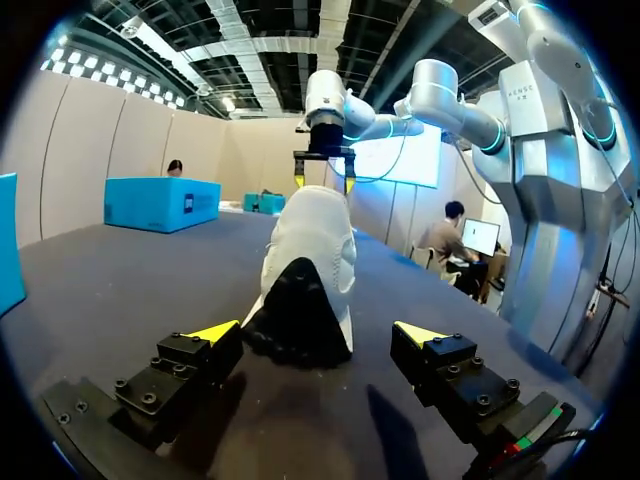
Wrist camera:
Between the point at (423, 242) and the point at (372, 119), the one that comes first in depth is the point at (372, 119).
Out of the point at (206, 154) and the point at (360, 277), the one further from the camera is the point at (206, 154).
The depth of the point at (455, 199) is 2.23 meters.
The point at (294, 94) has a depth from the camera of 4.76 meters.
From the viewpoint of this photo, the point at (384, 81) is 3.57 meters away.
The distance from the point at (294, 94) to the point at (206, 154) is 3.94 meters.
